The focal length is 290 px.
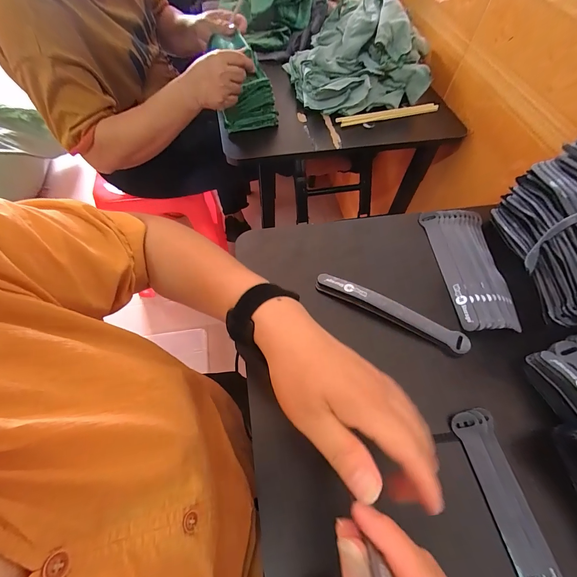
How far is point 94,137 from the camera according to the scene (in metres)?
0.519

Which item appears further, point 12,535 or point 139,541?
point 139,541

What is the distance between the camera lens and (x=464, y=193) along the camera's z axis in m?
0.681

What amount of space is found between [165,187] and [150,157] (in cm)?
22.4

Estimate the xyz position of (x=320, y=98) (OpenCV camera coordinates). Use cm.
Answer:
(6.4, -38.3, 59.3)

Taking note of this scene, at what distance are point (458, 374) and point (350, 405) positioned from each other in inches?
9.78

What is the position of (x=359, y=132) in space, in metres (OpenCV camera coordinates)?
(0.141, -0.311, 0.587)

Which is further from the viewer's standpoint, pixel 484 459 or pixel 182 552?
pixel 484 459

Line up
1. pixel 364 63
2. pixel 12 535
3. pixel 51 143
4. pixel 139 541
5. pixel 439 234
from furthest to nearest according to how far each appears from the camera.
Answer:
pixel 51 143
pixel 364 63
pixel 439 234
pixel 139 541
pixel 12 535

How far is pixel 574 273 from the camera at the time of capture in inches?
13.06

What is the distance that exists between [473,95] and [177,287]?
67.8 cm

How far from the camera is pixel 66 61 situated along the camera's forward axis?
0.458m

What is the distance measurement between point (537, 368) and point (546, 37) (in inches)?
19.02

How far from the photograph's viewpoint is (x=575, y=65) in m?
0.406

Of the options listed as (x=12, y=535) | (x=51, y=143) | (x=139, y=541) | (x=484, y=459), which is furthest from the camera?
(x=51, y=143)

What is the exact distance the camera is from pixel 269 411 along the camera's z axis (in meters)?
0.357

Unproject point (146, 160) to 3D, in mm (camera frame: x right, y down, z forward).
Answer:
(-279, -251, 574)

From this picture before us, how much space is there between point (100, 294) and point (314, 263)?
0.292 metres

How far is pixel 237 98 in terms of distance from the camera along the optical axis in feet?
1.701

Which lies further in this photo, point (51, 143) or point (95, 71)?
point (51, 143)

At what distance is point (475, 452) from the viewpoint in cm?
30.1

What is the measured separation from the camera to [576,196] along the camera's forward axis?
13.40 inches

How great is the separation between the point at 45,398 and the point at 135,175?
68.9 centimetres
